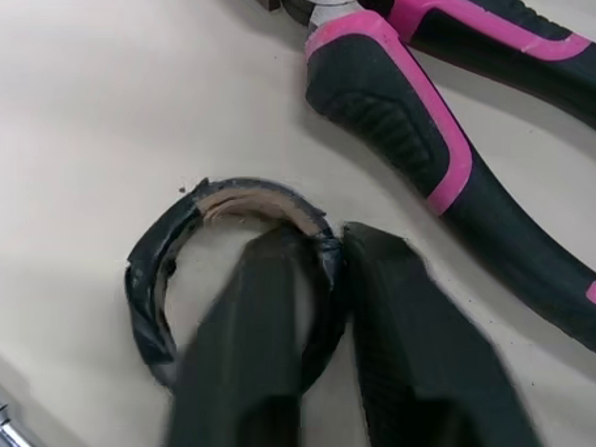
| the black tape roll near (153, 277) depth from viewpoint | 0.098 m |
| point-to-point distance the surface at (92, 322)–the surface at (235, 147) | 0.047 m |
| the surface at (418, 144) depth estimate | 0.101 m |
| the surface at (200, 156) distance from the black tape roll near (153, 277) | 0.028 m |
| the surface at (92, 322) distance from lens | 0.102 m |
